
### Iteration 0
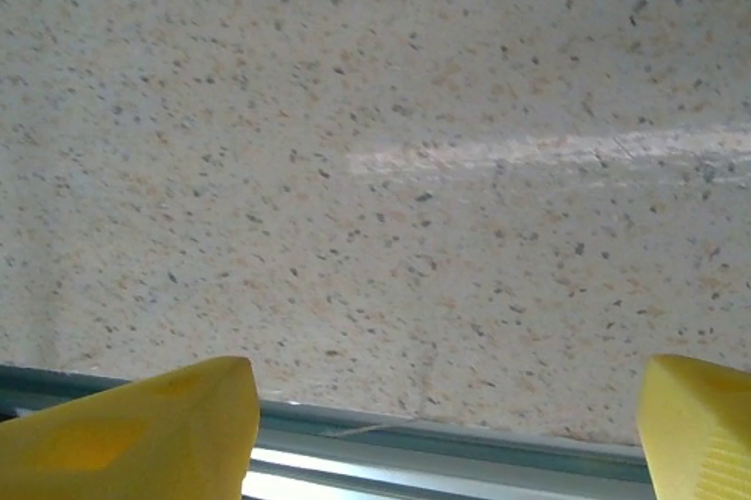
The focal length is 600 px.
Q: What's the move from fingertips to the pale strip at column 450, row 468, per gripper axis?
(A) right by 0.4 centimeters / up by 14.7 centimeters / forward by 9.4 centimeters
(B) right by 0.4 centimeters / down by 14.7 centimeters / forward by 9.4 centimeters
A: B

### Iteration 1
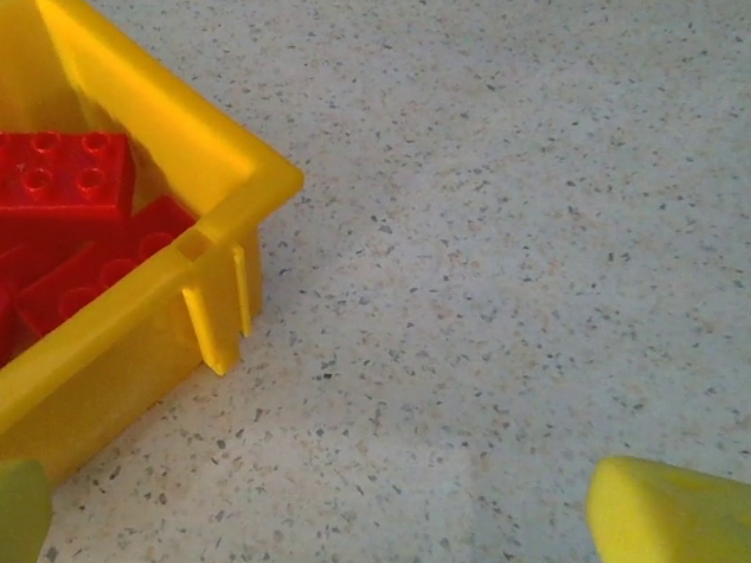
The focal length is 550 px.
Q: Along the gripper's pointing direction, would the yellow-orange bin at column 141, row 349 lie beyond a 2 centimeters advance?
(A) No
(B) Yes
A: B
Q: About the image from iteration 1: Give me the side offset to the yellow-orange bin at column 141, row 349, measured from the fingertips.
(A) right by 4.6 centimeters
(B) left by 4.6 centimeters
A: B
